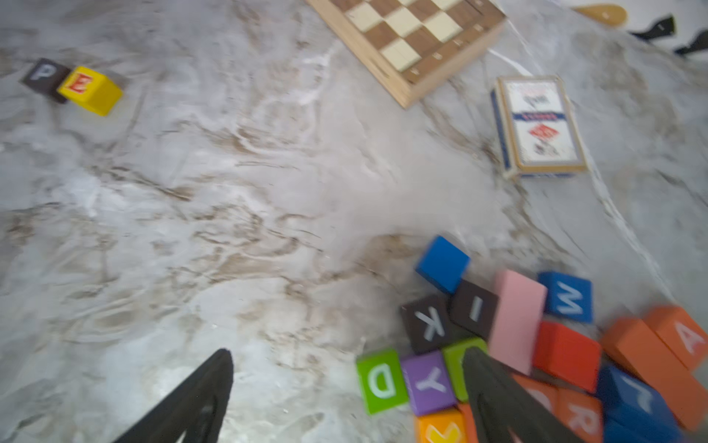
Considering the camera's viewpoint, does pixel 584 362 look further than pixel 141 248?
No

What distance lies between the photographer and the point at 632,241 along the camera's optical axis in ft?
0.68

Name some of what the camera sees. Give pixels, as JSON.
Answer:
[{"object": "block", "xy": [686, 337]}]

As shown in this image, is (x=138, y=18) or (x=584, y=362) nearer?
(x=584, y=362)

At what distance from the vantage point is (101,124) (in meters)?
0.23

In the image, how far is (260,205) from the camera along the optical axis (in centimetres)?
21.3

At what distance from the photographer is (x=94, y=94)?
0.22 metres

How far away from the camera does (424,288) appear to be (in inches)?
7.74

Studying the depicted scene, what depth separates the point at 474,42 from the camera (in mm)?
225

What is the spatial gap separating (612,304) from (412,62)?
243mm

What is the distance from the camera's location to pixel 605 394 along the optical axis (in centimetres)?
16.3

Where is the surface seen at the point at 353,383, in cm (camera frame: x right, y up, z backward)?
(0.3, -10.9, -17.9)

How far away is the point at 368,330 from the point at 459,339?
0.07 m

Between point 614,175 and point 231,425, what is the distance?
14.43 inches

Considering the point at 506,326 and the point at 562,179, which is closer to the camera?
the point at 506,326

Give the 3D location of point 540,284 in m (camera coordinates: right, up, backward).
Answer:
(0.142, -0.044, -0.183)

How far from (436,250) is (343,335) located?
0.302ft

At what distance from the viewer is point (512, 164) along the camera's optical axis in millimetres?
208
